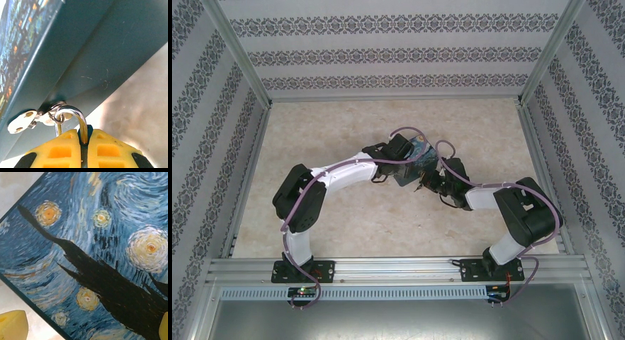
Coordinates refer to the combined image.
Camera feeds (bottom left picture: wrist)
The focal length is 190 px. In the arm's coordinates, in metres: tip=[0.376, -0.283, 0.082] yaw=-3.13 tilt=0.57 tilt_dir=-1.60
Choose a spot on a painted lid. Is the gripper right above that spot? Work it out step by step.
Painted lid: at (136, 231)
Where the gripper would land: (95, 321)
Error right in the image ≈ 0.020 m
Error up in the image ≈ 0.045 m
Image right, in the arm's axes = (cos(yaw), sin(yaw)) = (cos(-3.13), sin(-3.13)) = (-1.000, -0.012)
Image up, in the arm's axes = (-sin(yaw), cos(yaw)) = (0.012, -1.000)
Move = error right × image right + error up × image up = 0.020 × (-1.000, -0.012) + 0.045 × (0.012, -1.000) = (-0.019, -0.045) m
Target = tip + move = (0.376, -0.283) + (-0.019, -0.045) = (0.357, -0.328) m
Distance to move = √((-0.019)² + (-0.045)²) = 0.049 m
Lined up (within 0.02 m)? 0.049 ≥ 0.02, so no
